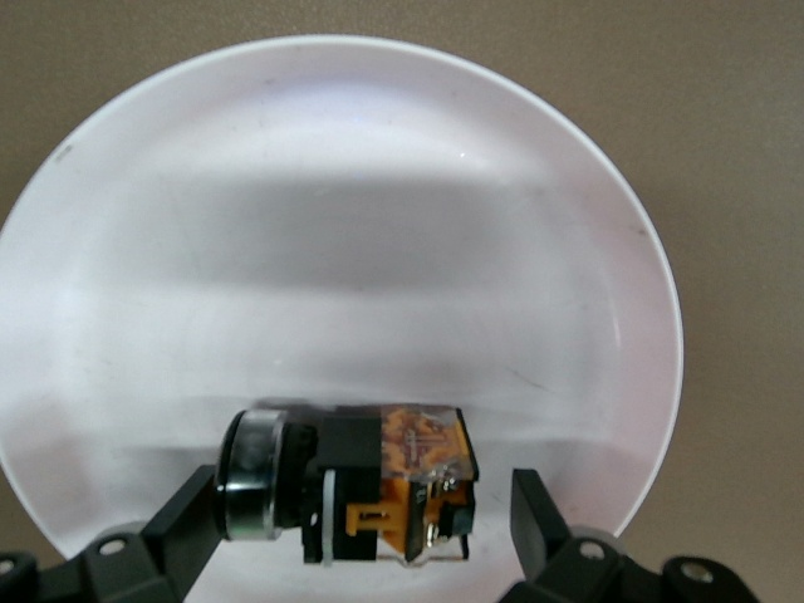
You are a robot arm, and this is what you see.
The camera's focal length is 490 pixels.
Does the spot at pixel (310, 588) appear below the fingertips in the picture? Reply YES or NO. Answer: YES
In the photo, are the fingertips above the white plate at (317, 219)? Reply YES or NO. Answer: NO
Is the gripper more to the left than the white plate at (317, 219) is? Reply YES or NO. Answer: NO
